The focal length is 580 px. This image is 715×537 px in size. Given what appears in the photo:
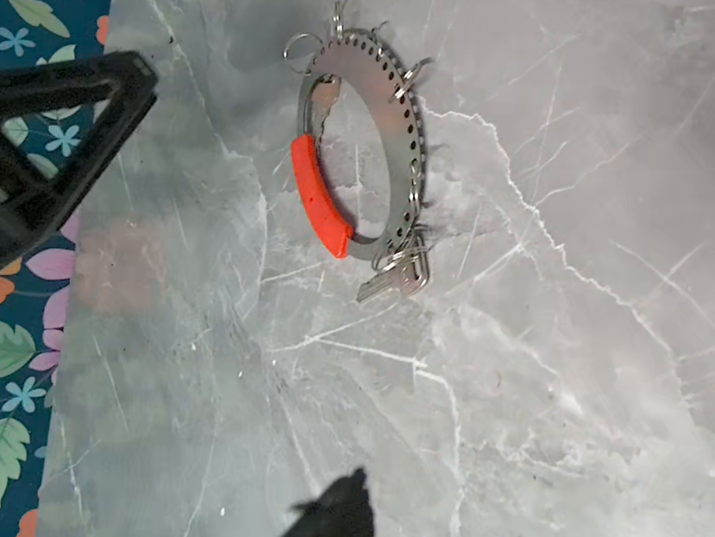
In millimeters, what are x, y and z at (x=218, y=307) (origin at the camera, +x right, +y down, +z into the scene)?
(-81, 20, 444)

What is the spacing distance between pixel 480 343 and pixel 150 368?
346 mm

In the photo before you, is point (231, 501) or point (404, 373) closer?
point (404, 373)

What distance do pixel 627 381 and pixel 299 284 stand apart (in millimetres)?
215

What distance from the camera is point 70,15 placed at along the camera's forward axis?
774 millimetres

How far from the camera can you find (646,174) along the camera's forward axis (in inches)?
6.97

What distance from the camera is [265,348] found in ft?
1.275

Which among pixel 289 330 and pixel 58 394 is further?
pixel 58 394

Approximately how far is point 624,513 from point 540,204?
0.342 feet

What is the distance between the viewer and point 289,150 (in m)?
0.383

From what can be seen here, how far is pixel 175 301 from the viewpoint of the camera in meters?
0.501

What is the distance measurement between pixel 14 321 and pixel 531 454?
0.679 meters

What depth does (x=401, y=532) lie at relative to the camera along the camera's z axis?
279mm

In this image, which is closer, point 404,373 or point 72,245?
point 404,373

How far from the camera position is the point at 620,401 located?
0.186 meters

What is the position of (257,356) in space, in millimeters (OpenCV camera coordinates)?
(-51, 46, 395)

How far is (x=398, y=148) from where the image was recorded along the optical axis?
29.4 cm
